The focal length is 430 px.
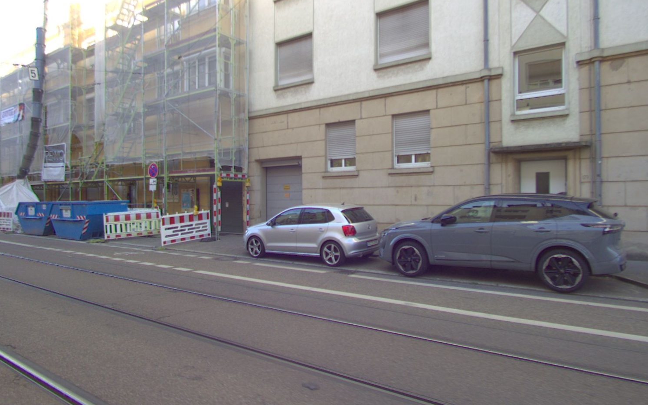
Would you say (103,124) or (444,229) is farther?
(103,124)

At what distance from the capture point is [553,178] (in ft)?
37.9

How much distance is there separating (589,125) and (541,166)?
1443 mm

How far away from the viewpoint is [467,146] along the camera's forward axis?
12.2m

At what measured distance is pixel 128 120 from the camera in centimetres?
1835

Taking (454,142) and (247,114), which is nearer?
(454,142)

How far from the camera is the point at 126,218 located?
638 inches

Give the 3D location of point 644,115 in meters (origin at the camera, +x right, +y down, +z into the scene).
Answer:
(6.98, -1.87, 10.12)

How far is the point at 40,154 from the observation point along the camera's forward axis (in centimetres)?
2342

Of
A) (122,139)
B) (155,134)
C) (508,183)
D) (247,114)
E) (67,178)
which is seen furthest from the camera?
(67,178)

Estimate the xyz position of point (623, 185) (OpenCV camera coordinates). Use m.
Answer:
(6.68, -0.39, 10.36)

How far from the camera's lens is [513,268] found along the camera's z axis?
8033 mm

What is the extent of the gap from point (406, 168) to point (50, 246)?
12.6 meters

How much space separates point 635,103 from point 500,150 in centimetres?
283

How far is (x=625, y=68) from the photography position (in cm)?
1028

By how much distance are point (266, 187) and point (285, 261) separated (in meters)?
6.55

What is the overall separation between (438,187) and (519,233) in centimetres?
483

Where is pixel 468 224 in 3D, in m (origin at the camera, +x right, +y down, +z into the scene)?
(2.68, 0.39, 8.41)

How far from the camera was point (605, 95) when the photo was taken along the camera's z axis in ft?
34.5

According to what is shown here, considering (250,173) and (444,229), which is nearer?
(444,229)

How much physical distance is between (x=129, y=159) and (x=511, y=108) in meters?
15.1

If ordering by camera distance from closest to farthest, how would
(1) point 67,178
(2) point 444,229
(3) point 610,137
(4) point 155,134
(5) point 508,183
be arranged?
1. (2) point 444,229
2. (3) point 610,137
3. (5) point 508,183
4. (4) point 155,134
5. (1) point 67,178

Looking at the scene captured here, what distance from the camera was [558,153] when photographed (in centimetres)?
1104
